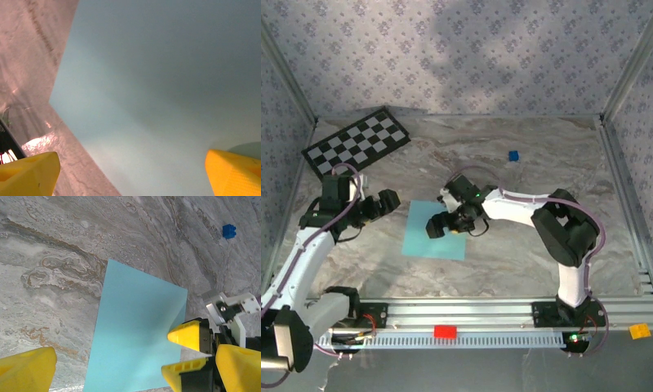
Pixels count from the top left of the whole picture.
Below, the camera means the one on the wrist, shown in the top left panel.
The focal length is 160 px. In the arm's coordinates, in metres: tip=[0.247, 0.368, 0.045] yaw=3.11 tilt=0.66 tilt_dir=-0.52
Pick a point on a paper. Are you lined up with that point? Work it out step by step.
Paper: at (163, 81)
Spot straight below the gripper: (153, 142)
Gap right in the image ≈ 0.009 m
Gap up in the image ≈ 0.043 m
Image right, in the arm's axes = (cos(yaw), sin(yaw)) = (cos(3.11), sin(3.11)) = (-1.000, 0.032)
Image up, in the arm's axes = (-sin(yaw), cos(yaw)) = (-0.032, -1.000)
Move = gap right × image right + gap up × image up = 0.009 × (-1.000, 0.032) + 0.043 × (-0.032, -1.000) = (-0.010, -0.043) m
New position = tip + move = (0.247, 0.368) + (-0.010, -0.043) = (0.237, 0.325) m
Distance to move = √((-0.010)² + (-0.043)²) = 0.044 m
Lined up (within 0.02 m)? 0.044 ≥ 0.02, so no
